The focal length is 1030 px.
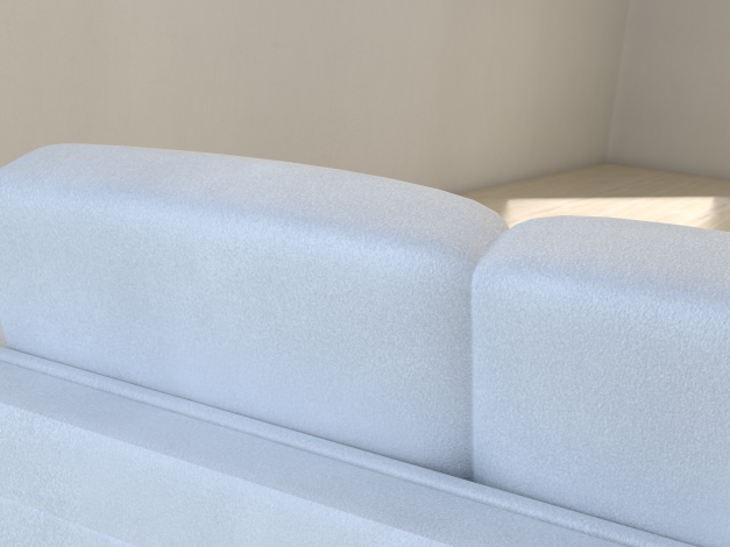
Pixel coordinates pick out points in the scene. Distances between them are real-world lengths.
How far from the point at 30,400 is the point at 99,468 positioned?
128mm

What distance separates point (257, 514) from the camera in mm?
1010

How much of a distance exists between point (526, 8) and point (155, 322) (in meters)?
7.42

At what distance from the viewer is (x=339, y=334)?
3.43 ft

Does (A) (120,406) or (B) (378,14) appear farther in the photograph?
(B) (378,14)

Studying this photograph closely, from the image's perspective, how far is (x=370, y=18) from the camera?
5879 millimetres

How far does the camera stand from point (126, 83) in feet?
13.7

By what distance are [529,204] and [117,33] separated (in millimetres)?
3921

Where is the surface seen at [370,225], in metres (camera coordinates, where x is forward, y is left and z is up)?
(1.01, -0.01, 0.05)

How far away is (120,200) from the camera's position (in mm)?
1129

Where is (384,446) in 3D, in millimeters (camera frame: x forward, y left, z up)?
(1089, -21, -183)

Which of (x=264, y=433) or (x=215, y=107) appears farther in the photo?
(x=215, y=107)

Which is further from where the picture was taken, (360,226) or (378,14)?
(378,14)

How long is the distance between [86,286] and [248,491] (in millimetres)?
340

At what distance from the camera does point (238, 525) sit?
3.36ft

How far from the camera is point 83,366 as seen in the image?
127 cm

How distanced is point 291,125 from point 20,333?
412 cm

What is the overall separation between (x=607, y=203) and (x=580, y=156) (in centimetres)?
254

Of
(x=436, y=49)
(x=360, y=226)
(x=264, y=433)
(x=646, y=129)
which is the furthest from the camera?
(x=646, y=129)

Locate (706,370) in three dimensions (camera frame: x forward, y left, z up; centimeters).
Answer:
(86, -29, -8)

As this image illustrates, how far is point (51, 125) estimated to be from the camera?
3.85m

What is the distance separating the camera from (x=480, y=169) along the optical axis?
7.86 metres

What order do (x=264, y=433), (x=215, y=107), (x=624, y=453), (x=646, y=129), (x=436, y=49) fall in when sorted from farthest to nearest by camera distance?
(x=646, y=129)
(x=436, y=49)
(x=215, y=107)
(x=264, y=433)
(x=624, y=453)
